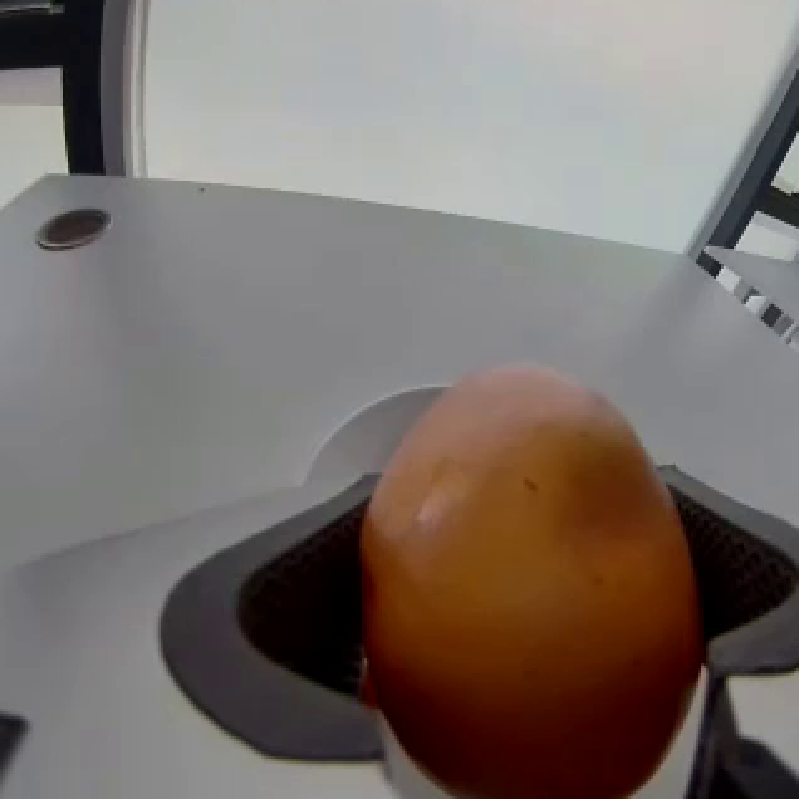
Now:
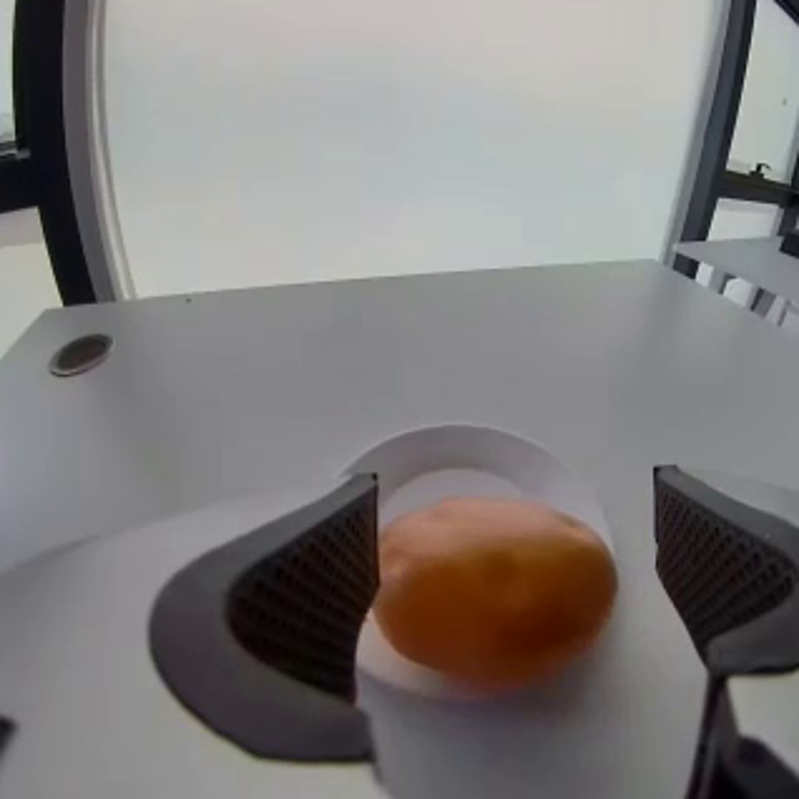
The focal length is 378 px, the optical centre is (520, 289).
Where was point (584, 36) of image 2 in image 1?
[666, 12]
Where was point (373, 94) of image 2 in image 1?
[437, 16]
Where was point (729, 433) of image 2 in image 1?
[739, 451]
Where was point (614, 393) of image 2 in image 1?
[634, 382]
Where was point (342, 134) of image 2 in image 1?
[397, 51]
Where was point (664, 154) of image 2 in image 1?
[714, 153]
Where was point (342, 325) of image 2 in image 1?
[362, 246]
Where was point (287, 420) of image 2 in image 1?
[285, 337]
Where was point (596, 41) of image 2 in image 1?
[677, 20]
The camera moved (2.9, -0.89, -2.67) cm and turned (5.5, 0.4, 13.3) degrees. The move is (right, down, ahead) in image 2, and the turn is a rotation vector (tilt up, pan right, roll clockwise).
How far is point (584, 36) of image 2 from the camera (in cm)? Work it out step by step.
Match in image 1: (666, 12)
Lens distortion: too large to triangulate
Depth ≈ 82.9 cm
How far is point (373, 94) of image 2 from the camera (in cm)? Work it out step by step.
Match in image 1: (437, 16)
Lens distortion: too large to triangulate
Depth ≈ 66.4 cm
